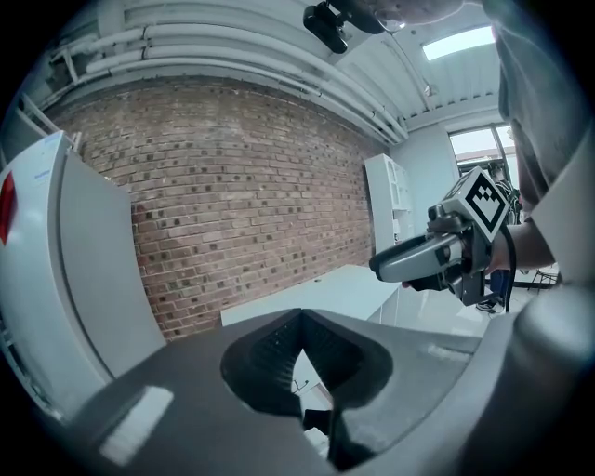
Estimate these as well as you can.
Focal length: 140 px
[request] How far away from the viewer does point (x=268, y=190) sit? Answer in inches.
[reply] 36.9 in
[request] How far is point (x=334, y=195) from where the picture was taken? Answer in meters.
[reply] 1.292 m
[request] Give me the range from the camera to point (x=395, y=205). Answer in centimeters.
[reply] 142.4 cm
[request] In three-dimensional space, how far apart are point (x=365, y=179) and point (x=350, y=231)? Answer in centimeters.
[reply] 77.6 cm
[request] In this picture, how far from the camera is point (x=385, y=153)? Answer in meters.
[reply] 2.079 m
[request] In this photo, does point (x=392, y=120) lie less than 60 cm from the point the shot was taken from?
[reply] No
